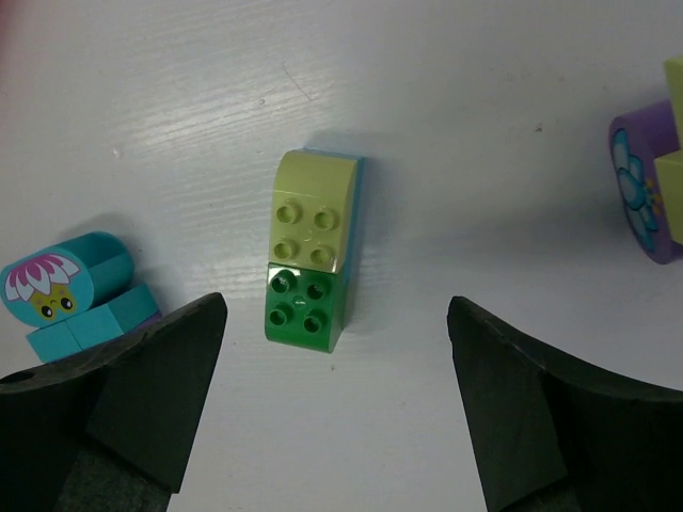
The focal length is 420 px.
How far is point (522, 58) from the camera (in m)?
0.18
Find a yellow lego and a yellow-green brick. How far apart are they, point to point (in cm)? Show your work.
Yellow lego: pixel (314, 187), depth ≈ 17.4 cm
Yellow-green brick: pixel (665, 178), depth ≈ 14.3 cm
Offset across the image ≈ 12.4 cm
Depth offset = 17.4 − 14.3 = 3.1 cm
Distance = √(offset across the image² + depth offset²) = √(12.4² + 3.1²) = 12.8 cm
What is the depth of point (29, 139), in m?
0.23
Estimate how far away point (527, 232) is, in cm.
19.7
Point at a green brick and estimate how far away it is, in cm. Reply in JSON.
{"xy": [304, 299], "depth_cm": 18.6}
